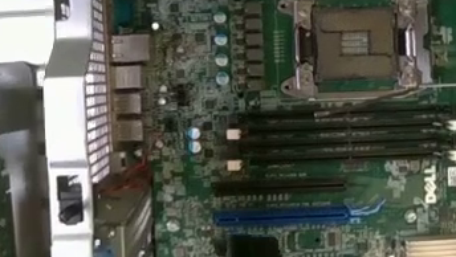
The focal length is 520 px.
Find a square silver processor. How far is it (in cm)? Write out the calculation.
Pixel: (349, 45)
Edges: (295, 46), (423, 40)
Size in the image = √((423 - 295)² + (46 - 40)²) = 128 px
Real size ≈ 8.7 cm
Depth = focal length · real size / size in the image = 520 · 8.7 / 128 = 35.3 cm
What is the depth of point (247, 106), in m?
0.36
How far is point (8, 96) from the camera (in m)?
0.35
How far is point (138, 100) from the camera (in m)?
0.34
